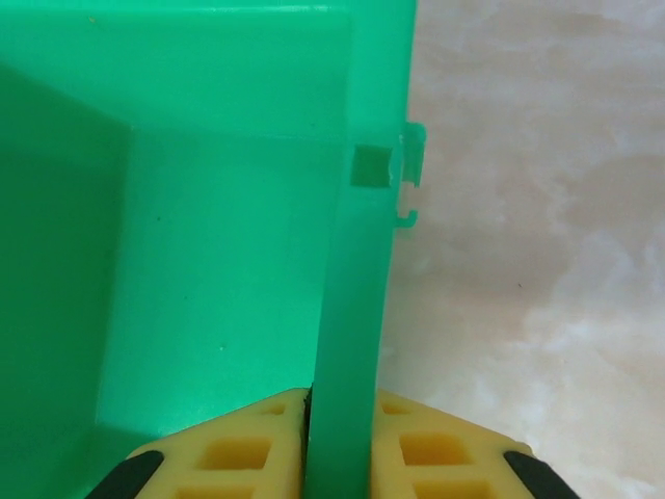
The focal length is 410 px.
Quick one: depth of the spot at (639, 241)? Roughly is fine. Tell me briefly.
Estimated at 14cm.

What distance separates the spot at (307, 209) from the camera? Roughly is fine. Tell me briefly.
Maybe 15cm.

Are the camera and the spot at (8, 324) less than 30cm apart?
yes

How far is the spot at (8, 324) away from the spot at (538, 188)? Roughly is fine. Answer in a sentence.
The distance is about 18cm.

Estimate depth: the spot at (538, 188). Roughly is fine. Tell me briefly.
Close to 14cm.

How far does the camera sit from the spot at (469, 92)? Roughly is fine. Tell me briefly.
15cm from the camera.

